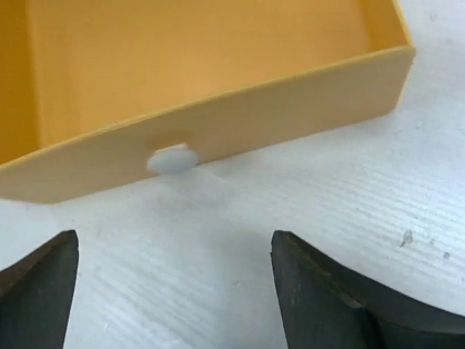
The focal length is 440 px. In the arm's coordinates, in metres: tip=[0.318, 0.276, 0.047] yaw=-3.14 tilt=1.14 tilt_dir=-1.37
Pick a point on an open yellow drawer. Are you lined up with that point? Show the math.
Open yellow drawer: at (183, 29)
Going straight down, the gripper lands at: (223, 256)
Gap right in the image ≈ -0.017 m
Gap up in the image ≈ 0.122 m
Image right, in the arm's axes = (cos(yaw), sin(yaw)) = (cos(-3.14), sin(-3.14)) = (-1.000, -0.002)
Image up, in the arm's axes = (-sin(yaw), cos(yaw)) = (0.002, -1.000)
Move = gap right · image right + gap up · image up = -0.017 · (-1.000, -0.002) + 0.122 · (0.002, -1.000) = (0.017, -0.122) m
New position = tip + move = (0.318, 0.276) + (0.017, -0.122) = (0.335, 0.154) m
Distance to move = √(0.017² + (-0.122)²) = 0.123 m
Lined up (within 0.02 m)? 0.123 ≥ 0.02, so no
